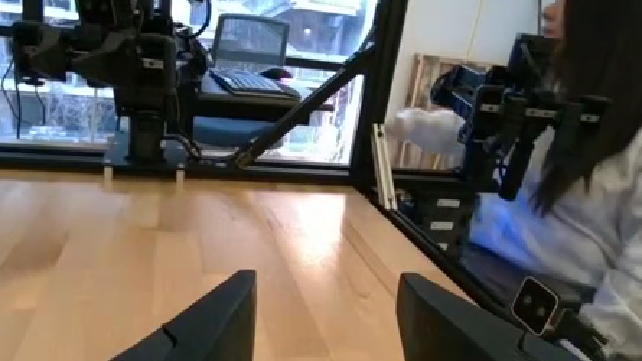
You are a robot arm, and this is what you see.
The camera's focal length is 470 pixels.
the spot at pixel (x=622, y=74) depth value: 747mm
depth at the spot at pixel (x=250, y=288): 93mm
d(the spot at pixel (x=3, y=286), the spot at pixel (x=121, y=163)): 327mm
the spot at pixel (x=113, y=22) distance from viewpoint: 536mm
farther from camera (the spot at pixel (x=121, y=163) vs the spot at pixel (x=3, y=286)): the spot at pixel (x=121, y=163)
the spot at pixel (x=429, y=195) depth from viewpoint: 876mm
